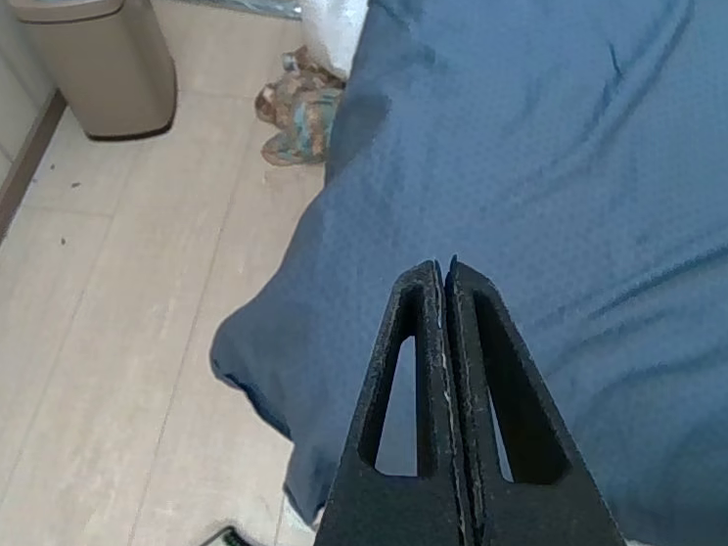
Along the camera's viewing axis, the surface at <354, 223> is 42 centimetres out.
Between the surface at <669, 409> and the surface at <11, 474>, the one that lies farther from the camera is the surface at <11, 474>.
Out of the surface at <504, 25> and the surface at <590, 341>, the one further from the camera is the surface at <504, 25>.
